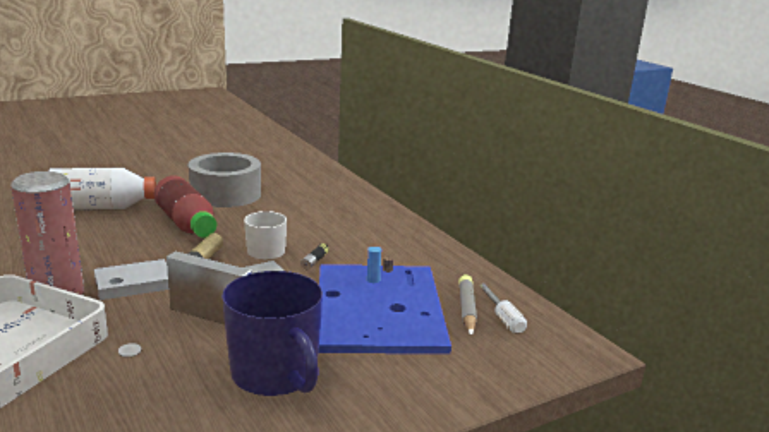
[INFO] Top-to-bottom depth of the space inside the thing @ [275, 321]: 7.4 cm
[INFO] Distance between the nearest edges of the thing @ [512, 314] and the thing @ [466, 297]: 0.8 cm
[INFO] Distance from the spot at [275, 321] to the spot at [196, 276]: 16.5 cm
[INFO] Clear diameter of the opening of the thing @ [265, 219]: 4.8 cm
